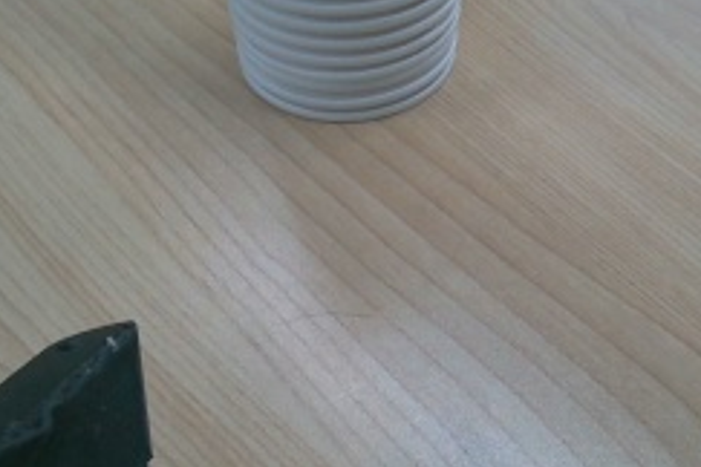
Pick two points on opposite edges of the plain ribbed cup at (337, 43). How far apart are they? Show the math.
Real span ≈ 6.8 cm
Opposite edges: (237, 43), (457, 43)
Span in pixels = 457 - 237 = 220 px
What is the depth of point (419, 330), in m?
0.16
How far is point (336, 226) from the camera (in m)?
0.17
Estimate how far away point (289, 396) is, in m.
0.15
